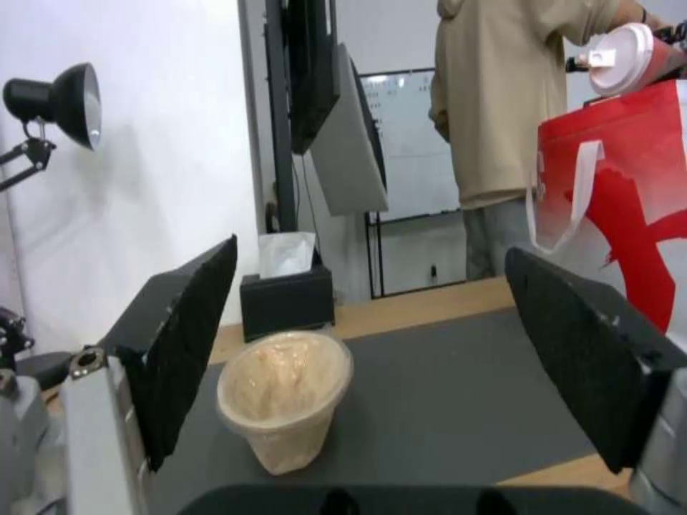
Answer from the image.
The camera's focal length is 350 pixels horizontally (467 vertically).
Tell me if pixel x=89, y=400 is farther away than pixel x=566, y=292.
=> no
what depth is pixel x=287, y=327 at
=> 765 mm
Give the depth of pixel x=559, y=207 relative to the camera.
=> 575 mm
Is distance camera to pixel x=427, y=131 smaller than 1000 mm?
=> no
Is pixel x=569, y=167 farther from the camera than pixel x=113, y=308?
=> no
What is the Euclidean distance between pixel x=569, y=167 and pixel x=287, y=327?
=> 573 mm
